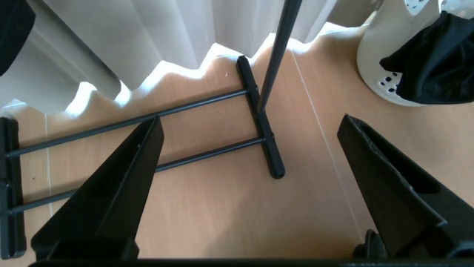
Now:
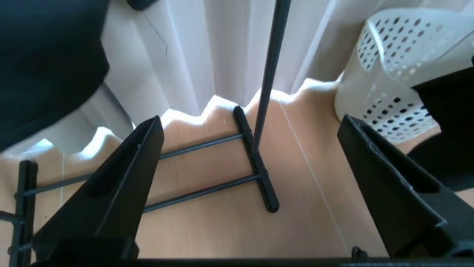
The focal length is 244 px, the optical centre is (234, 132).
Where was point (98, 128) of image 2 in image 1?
[81, 84]
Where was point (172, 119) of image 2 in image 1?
[167, 72]
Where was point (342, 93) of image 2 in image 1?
[368, 41]
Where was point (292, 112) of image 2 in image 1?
[306, 64]
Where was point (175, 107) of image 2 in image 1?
[169, 59]
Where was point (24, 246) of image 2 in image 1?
[14, 209]
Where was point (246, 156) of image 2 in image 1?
[251, 116]
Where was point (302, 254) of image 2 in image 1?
[307, 222]
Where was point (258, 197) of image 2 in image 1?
[262, 162]
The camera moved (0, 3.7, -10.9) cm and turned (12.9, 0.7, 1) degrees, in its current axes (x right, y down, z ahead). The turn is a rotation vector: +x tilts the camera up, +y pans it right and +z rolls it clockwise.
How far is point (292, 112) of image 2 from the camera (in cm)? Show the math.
In image 1: (306, 64)
Lens distortion: small
Without the rotation = (306, 64) rotated by (-12.9, -0.7, -1) degrees = (300, 120)
Parallax in x = 300 - 292 = 8 px, too small to triangulate
Depth by eye: about 97.6 cm
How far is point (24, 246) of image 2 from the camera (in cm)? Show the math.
In image 1: (14, 209)
Lens distortion: small
Without the rotation = (14, 209) rotated by (-12.9, -0.7, -1) degrees = (-14, 281)
Parallax in x = -14 - 24 = -38 px
Pixels from centre = -14 - 234 = -248 px
Depth = (focal length * move right - pixels from centre * move ahead) / parallax = (244 * 0 - (-248) * (-10.9)) / (-38) = (0 - 2703.2) / (-38) = -2703.2 / (-38) = 71.1 cm
